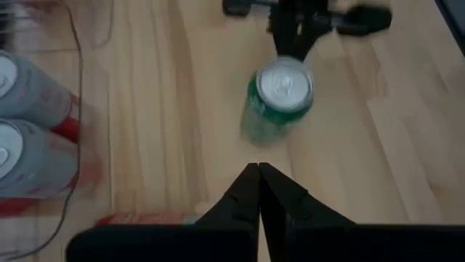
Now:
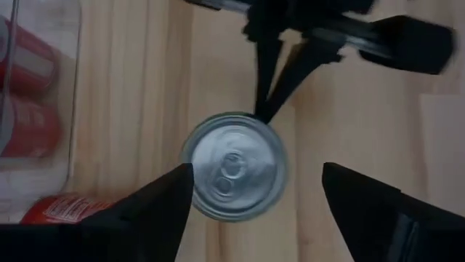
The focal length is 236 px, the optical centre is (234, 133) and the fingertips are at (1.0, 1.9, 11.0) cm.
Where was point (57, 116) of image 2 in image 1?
[97, 155]
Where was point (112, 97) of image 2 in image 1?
[139, 135]
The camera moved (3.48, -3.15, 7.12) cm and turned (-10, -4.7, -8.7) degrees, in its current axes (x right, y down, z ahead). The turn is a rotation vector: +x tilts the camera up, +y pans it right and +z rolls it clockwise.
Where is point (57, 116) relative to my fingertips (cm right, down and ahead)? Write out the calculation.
Same point in image 1: (97, 155)
Lens distortion: small
Corrected for the turn = (97, 155) rotated by (10, 4.7, 8.7) degrees = (122, 95)
Disparity in x = 122 - 57 = 65 px
Pixels from centre = 122 - 234 = -112 px
Depth = (focal length * move right - pixels from centre * move ahead) / disparity = (236 * 3.48 - (-112) * 7.12) / 65 = (821.28 - (-797.44)) / 65 = 1618.72 / 65 = 24.9 cm
Right of the camera ≈ -18.9 cm
Down from the camera ≈ -1.8 cm
From the fingertips = (right, down, depth) - fingertips = (-18.9, -1.8, 24.9) - (1.0, 1.9, 11.0) = (-19.9, -3.7, 13.9) cm
Between the fingers? no
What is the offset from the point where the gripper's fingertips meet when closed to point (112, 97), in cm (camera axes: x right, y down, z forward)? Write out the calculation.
Same point in image 1: (139, 135)
Lens distortion: small
Corrected for the turn = (139, 135) rotated by (10, 4.7, 8.7) degrees = (163, 81)
Disparity in x = 163 - 112 = 51 px
Pixels from centre = 163 - 234 = -71 px
Depth = (focal length * move right - pixels from centre * move ahead) / disparity = (236 * 3.48 - (-71) * 7.12) / 51 = (821.28 - (-505.52)) / 51 = 1326.8 / 51 = 26.0 cm
Right of the camera = (x - centre x) * depth / focal length = (112 - 234) * 26.0 / 236 = -13.4 cm
Down from the camera = (y - centre y) * depth / focal length = (97 - 133) * 26.0 / 236 = -4.0 cm
From the fingertips = (right, down, depth) - fingertips = (-13.4, -4.0, 26.0) - (1.0, 1.9, 11.0) = (-14.4, -5.9, 15.0) cm
Between the fingers? no
